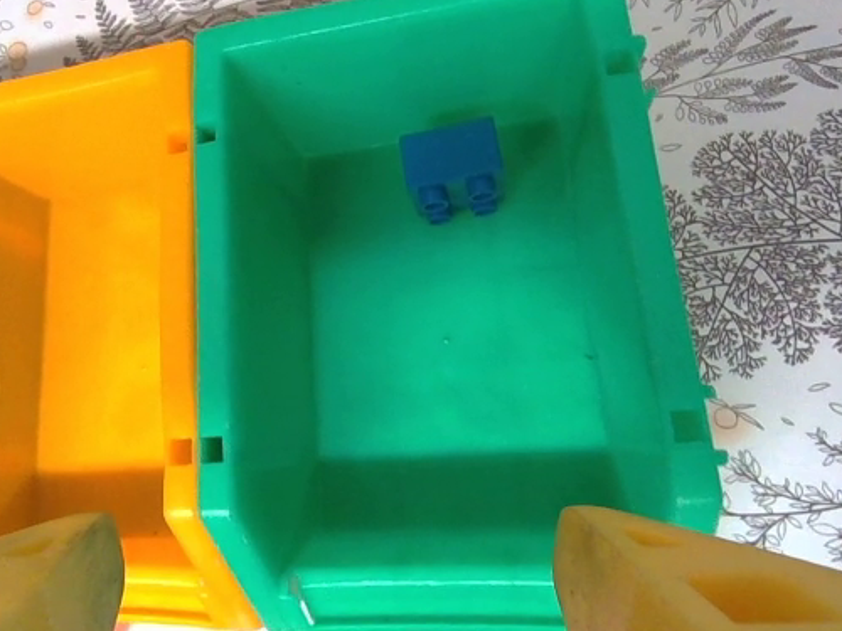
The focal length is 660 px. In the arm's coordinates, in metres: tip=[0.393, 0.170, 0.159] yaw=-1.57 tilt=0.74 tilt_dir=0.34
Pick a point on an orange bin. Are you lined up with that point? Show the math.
Orange bin: at (7, 310)
Going straight down, the gripper lands at: (452, 491)
Gap right in the picture ≈ -0.167 m
Gap up in the picture ≈ 0.070 m
Picture right, in the arm's axes = (cos(yaw), sin(yaw)) = (cos(-1.57), sin(-1.57)) = (0.001, -1.000)
Picture up, in the arm's axes = (-sin(yaw), cos(yaw)) = (1.000, 0.001)
Move = gap right × picture right + gap up × picture up = -0.167 × (0.001, -1.000) + 0.070 × (1.000, 0.001) = (0.070, 0.167) m
Target = tip + move = (0.393, 0.170) + (0.070, 0.167) = (0.463, 0.337) m
Length of the move = √(0.070² + 0.167²) = 0.181 m
Lined up (within 0.02 m)? 0.181 ≥ 0.02, so no
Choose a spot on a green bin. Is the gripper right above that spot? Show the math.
Green bin: at (628, 224)
Going straight down, the gripper lands at: (452, 491)
Gap right in the picture ≈ 0.054 m
Gap up in the picture ≈ 0.064 m
Picture right, in the arm's axes = (cos(yaw), sin(yaw)) = (cos(-1.57), sin(-1.57)) = (0.001, -1.000)
Picture up, in the arm's axes = (-sin(yaw), cos(yaw)) = (1.000, 0.001)
Move = gap right × picture right + gap up × picture up = 0.054 × (0.001, -1.000) + 0.064 × (1.000, 0.001) = (0.064, -0.054) m
Target = tip + move = (0.393, 0.170) + (0.064, -0.054) = (0.457, 0.116) m
Length of the move = √(0.064² + (-0.054)²) = 0.084 m
Lined up (within 0.02 m)? 0.084 ≥ 0.02, so no
